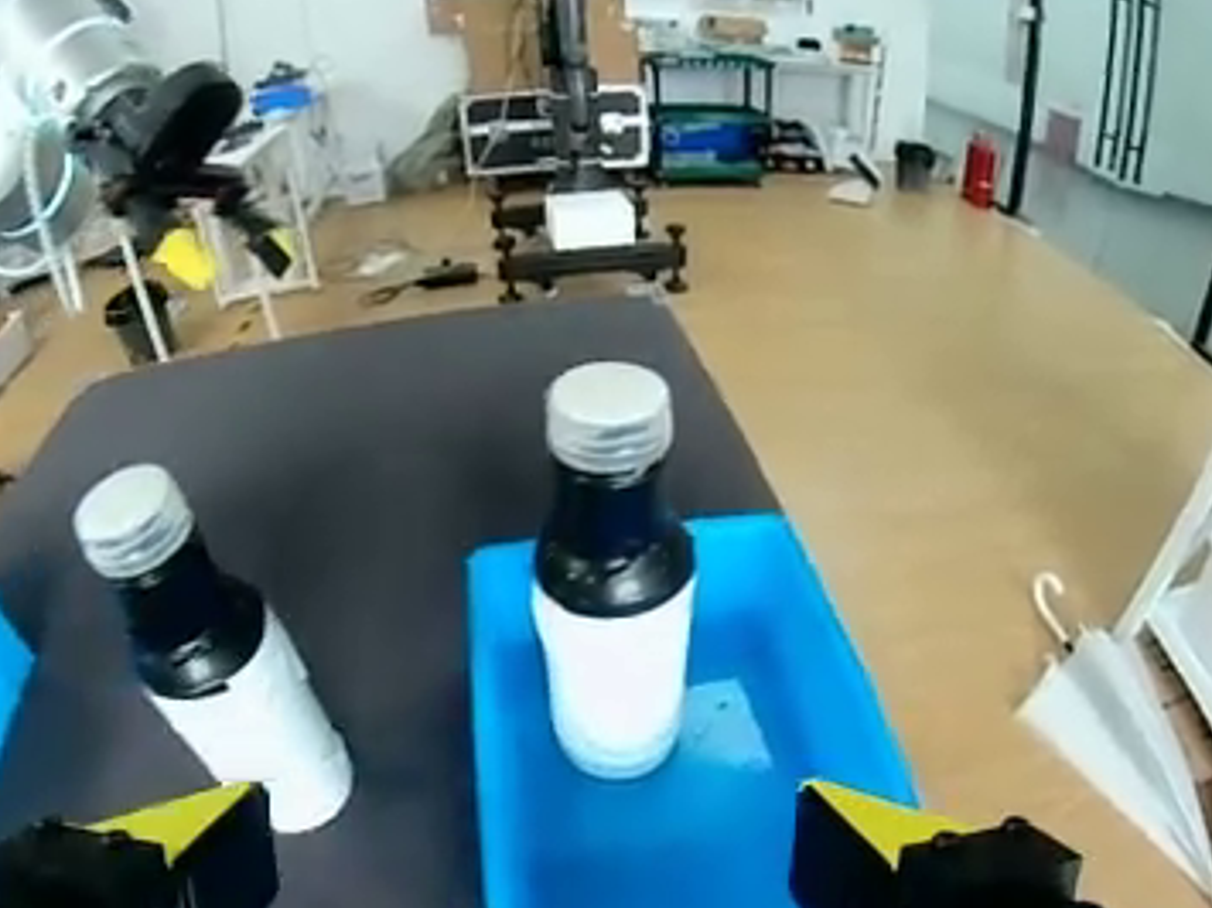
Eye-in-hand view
Judging by the image, how wide do you think the grey cap seen at (609, 411) is?
Answer: 3.9cm
Work out how far the bottle seen at (220, 667) is from the grey cap seen at (609, 411).
Answer: 16.9cm
